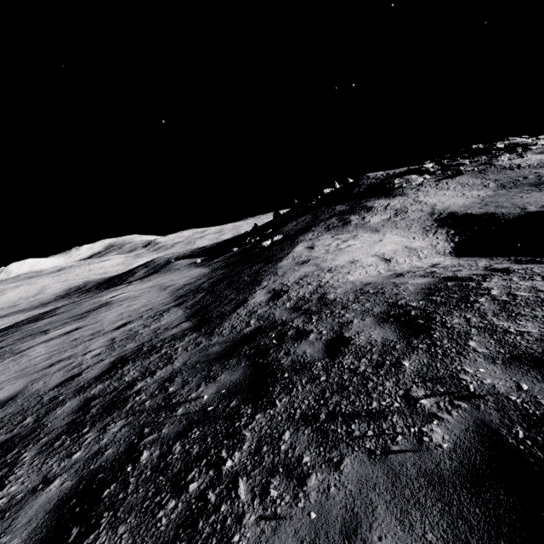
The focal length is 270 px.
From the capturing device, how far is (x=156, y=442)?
2893 mm

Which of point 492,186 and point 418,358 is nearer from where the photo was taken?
point 418,358

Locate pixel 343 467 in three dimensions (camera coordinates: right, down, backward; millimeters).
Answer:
(508, 1386, -1924)

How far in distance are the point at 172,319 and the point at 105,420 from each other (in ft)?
17.2

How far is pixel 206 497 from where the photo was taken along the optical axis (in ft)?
6.69

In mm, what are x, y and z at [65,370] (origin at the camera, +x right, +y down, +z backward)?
(-4979, 2371, -6570)

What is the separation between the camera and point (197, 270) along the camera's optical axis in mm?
21953

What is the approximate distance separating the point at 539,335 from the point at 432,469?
6.56ft

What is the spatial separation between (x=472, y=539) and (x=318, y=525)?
784 mm

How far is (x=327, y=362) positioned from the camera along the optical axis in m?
3.40

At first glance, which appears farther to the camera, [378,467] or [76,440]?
[76,440]

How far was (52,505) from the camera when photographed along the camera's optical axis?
2.47 m

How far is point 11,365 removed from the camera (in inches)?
314

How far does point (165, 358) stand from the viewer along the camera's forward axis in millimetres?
5457

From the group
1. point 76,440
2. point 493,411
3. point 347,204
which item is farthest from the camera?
point 347,204

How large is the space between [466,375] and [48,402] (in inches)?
256

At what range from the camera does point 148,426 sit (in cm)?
325

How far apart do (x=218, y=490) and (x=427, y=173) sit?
102 ft

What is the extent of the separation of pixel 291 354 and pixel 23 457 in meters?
3.60

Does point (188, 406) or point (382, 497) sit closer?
point (382, 497)

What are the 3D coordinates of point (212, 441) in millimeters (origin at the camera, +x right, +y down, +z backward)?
(-579, 1639, -2629)

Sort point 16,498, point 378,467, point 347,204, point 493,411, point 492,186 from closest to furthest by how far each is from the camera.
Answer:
point 378,467 → point 493,411 → point 16,498 → point 492,186 → point 347,204

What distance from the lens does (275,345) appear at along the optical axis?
442cm
